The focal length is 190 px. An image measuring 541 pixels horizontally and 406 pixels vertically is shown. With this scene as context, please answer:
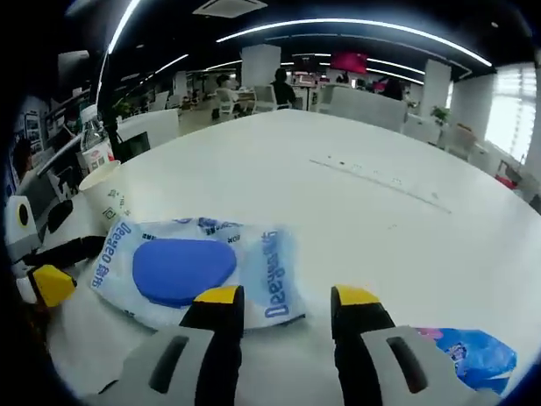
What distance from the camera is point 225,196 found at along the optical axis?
255 millimetres

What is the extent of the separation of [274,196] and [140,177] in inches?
11.71

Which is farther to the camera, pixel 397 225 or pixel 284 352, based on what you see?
pixel 397 225

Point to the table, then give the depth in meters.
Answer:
(381,219), 0.207 meters

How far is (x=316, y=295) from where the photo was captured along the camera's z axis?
13.7 cm

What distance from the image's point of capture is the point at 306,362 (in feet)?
0.299

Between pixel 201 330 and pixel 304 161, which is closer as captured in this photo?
pixel 201 330

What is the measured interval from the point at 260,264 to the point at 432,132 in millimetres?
3408

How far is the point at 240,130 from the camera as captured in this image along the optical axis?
1.839 feet

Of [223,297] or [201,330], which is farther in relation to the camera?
[223,297]

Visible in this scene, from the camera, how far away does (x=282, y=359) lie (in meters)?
0.095

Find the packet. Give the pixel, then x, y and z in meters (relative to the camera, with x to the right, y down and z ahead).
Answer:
(189, 267), at (-0.070, 0.054, 0.142)

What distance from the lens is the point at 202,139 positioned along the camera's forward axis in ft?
1.639

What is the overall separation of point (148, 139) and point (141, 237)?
185.0 centimetres

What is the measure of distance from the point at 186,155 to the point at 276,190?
26.6cm

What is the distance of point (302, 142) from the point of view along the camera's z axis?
445 mm

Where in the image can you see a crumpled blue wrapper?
(473, 355)

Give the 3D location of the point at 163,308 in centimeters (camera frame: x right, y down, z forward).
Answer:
(-8.4, 7.9, 10.8)

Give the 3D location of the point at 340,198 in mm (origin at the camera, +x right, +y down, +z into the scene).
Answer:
(98, -6, 247)

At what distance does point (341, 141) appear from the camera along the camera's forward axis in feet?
1.526
